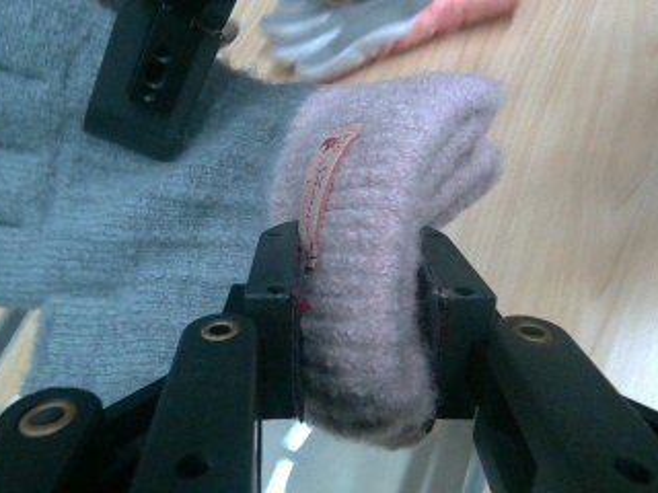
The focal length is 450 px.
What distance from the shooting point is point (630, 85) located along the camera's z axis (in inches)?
11.95

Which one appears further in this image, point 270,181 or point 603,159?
point 603,159

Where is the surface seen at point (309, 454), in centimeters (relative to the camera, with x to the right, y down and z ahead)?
(-1.1, 11.8, 25.2)

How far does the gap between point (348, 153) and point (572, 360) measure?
0.198ft

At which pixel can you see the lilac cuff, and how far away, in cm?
(387, 155), 9.7 cm

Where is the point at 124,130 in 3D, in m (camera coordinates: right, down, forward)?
(-0.050, -0.028, 0.106)

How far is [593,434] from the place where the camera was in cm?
5.2

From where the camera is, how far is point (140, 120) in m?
0.101

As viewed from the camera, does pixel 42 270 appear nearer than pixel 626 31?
Yes

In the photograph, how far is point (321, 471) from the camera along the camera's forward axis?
246 mm

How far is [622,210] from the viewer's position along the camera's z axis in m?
0.268

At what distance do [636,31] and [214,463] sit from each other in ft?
1.300

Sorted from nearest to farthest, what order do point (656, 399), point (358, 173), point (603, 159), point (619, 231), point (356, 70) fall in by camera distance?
1. point (358, 173)
2. point (656, 399)
3. point (619, 231)
4. point (603, 159)
5. point (356, 70)

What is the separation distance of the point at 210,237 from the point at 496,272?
0.646 feet

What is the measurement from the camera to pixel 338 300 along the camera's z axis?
87 mm

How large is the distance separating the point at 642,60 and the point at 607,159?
8.4 cm

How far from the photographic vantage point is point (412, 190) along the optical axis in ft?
0.308

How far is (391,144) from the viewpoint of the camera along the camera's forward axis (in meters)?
0.098

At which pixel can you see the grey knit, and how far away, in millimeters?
[27, 206], 147 millimeters
